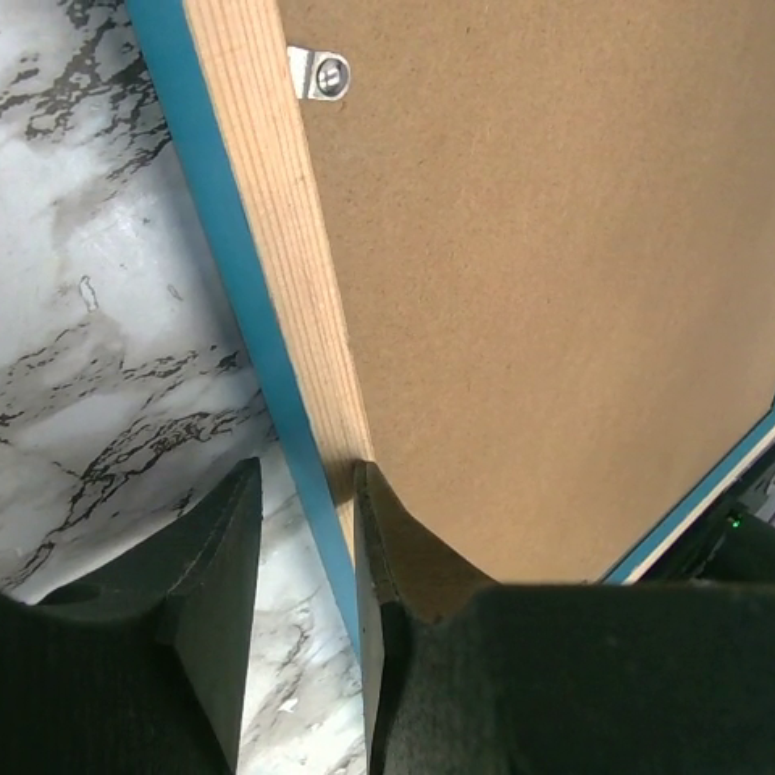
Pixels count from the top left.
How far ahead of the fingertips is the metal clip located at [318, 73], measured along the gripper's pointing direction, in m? About 0.031 meters along the axis.
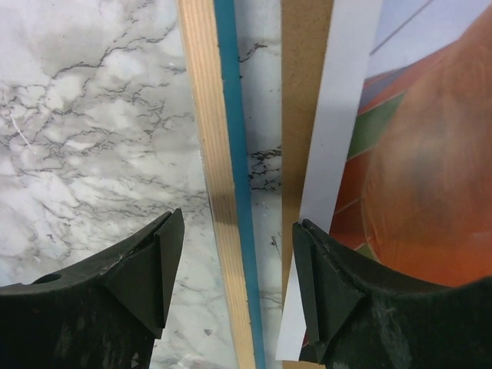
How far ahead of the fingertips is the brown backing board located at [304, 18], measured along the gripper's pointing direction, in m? About 0.040 meters along the axis.
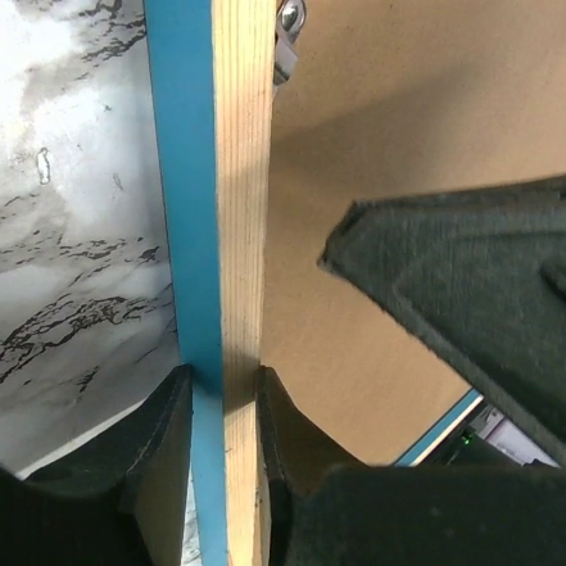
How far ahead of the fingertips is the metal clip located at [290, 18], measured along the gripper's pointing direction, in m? About 0.028 meters along the axis.
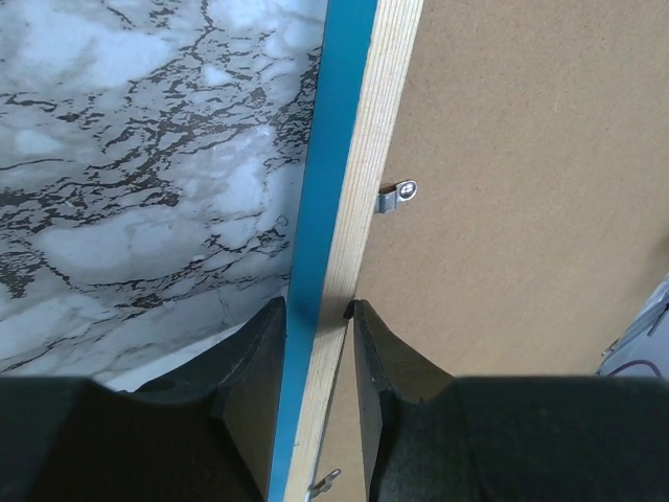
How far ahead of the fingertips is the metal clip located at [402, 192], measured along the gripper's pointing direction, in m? About 0.029 meters along the axis.
